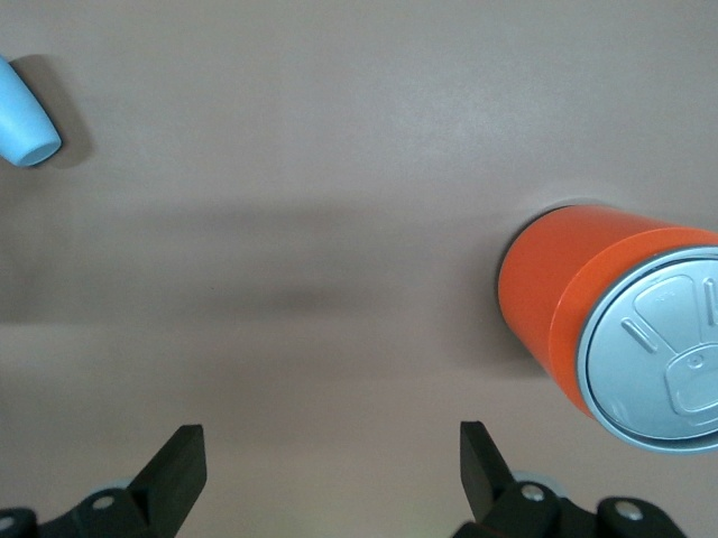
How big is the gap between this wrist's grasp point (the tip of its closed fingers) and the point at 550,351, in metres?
0.26

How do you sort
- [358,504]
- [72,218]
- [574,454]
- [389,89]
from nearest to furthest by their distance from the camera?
[389,89] < [72,218] < [574,454] < [358,504]

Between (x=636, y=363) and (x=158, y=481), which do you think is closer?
(x=158, y=481)

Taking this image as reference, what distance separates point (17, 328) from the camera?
1.855ft

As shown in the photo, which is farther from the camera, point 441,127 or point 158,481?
point 441,127

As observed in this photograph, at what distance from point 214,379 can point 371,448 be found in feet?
0.75

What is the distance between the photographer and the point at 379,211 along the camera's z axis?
1.651 ft

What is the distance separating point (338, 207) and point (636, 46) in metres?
0.36

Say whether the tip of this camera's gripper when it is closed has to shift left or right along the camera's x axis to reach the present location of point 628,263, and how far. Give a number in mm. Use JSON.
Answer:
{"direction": "right", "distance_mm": 206}

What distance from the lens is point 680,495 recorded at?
1.897 ft

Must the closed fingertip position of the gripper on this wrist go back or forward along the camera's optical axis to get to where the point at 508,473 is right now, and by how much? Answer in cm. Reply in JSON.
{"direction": "back", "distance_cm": 4.8}

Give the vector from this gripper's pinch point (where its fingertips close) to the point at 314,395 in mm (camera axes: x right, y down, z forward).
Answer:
(-51, 103, 404)

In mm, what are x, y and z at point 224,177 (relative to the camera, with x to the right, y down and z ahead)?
(-159, -108, 503)

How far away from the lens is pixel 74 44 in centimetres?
47.5

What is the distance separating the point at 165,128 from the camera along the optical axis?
0.49 meters

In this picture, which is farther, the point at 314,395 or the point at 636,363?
the point at 314,395

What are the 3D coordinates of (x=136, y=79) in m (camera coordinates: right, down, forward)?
(-0.252, -0.214, 0.480)

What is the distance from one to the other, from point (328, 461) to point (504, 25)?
57.1cm

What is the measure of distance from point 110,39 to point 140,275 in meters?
0.27

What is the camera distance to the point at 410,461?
586 mm

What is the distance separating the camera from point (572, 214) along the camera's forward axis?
444mm

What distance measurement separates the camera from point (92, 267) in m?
0.54

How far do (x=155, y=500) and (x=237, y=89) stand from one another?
0.46 meters

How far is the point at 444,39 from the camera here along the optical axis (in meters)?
0.46

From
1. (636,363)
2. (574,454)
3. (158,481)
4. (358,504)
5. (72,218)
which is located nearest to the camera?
(158,481)

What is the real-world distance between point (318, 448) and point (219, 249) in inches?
11.74

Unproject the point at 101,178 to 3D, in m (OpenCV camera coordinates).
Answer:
(-0.309, -0.109, 0.510)
